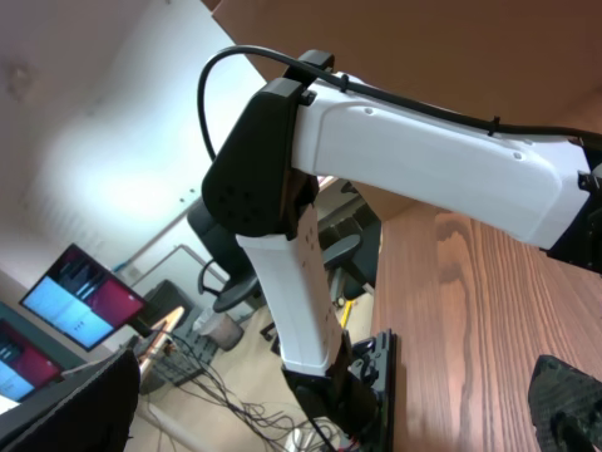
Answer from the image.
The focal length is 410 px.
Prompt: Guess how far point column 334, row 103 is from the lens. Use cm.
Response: Seen from the camera, point column 334, row 103 lies at a depth of 24.5 centimetres.

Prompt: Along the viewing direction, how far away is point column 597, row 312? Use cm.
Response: Seen from the camera, point column 597, row 312 lies at a depth of 41.1 centimetres.

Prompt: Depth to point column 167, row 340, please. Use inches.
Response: Seen from the camera, point column 167, row 340 lies at a depth of 65.7 inches.

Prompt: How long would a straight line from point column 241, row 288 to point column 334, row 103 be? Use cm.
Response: From point column 241, row 288 to point column 334, row 103 it is 245.8 centimetres.

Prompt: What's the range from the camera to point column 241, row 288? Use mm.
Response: Point column 241, row 288 has a depth from the camera of 2626 millimetres.

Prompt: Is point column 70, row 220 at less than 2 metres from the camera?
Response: no

